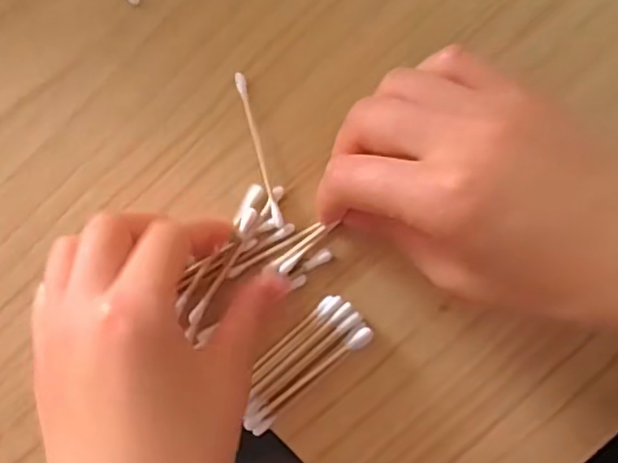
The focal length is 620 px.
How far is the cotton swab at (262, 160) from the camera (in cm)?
27.7
